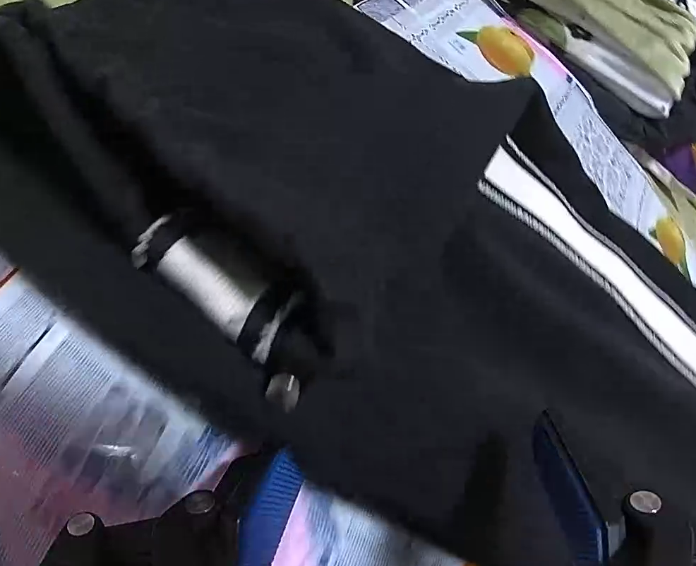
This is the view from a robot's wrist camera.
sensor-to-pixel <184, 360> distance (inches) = 4.3
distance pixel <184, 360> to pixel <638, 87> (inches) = 18.8
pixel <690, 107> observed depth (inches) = 14.8
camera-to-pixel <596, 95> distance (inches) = 14.0
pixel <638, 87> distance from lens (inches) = 13.7
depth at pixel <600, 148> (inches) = 12.9
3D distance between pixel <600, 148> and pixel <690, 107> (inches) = 8.5
